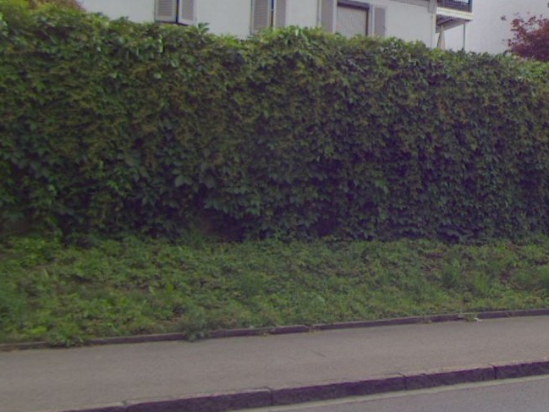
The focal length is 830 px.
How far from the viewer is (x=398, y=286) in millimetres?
10562

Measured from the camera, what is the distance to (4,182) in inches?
430

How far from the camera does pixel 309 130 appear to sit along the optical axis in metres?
12.0

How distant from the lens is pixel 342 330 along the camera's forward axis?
9022mm

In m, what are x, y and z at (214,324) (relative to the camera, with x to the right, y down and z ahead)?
(-0.60, 1.21, 9.21)

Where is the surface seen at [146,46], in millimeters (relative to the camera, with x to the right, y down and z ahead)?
(-1600, -1989, 11288)

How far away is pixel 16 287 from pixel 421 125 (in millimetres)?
6073

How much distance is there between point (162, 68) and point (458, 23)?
2374 cm

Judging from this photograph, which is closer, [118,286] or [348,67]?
[118,286]

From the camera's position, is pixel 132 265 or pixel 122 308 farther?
pixel 132 265

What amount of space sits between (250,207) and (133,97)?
2097 millimetres

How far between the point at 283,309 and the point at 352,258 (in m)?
1.92

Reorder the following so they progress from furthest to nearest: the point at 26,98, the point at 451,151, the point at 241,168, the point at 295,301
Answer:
the point at 451,151, the point at 241,168, the point at 26,98, the point at 295,301

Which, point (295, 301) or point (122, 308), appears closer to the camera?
point (122, 308)

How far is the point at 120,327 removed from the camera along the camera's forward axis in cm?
899

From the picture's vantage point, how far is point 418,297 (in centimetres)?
1031

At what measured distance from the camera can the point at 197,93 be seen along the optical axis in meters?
11.5

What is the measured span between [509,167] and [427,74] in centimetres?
206

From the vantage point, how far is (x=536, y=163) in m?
13.2

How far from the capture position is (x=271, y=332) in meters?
9.14

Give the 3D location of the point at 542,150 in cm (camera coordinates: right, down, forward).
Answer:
(441, -88, 1321)

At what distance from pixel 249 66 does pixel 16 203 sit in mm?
3384

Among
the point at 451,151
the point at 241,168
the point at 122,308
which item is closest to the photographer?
the point at 122,308
